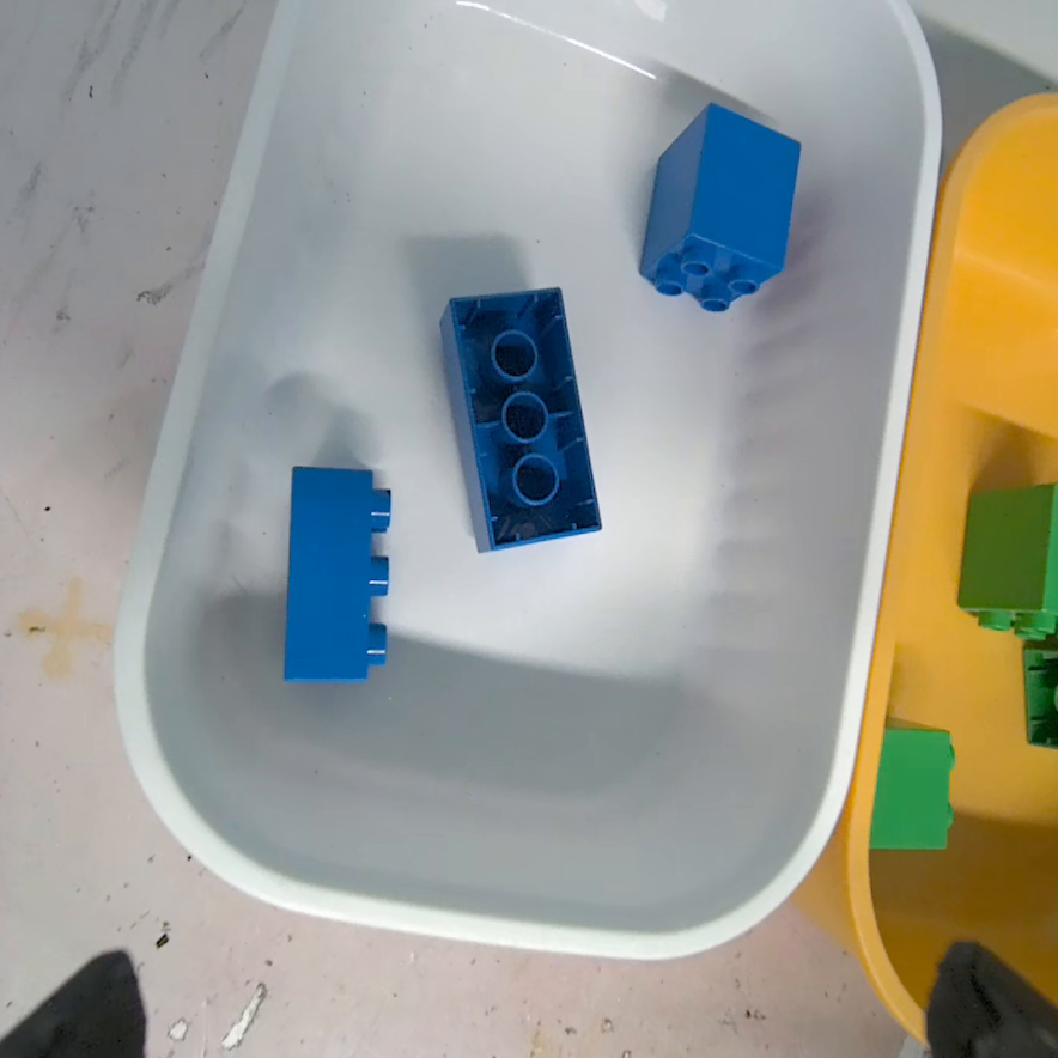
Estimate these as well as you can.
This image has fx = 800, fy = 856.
> Looking from the camera, where would a wedge on the blue brick at (510, 369) stop it from drifting sideways into the small blue lego at (718, 229), right or left?
A: left
B: right
B
> Working left-to-right across the frame, which of the small blue lego at (718, 229) and the green lego at (917, 753) gets handled last, the green lego at (917, 753) or the small blue lego at (718, 229)?
A: the small blue lego
B: the green lego
B
> If the blue brick at (510, 369) got shoved away from the green lego at (917, 753), would it move to the right from the camera's view?
A: yes
B: no
B
> At the same range, which of the blue brick at (510, 369) or the white tub at (582, 767) would return fewer points to a depth camera?
A: the white tub
B: the blue brick
B
> If this image loads line by line from the top down, which of the green lego at (917, 753) or the small blue lego at (718, 229) appears on screen first?
A: the small blue lego
B: the green lego
A
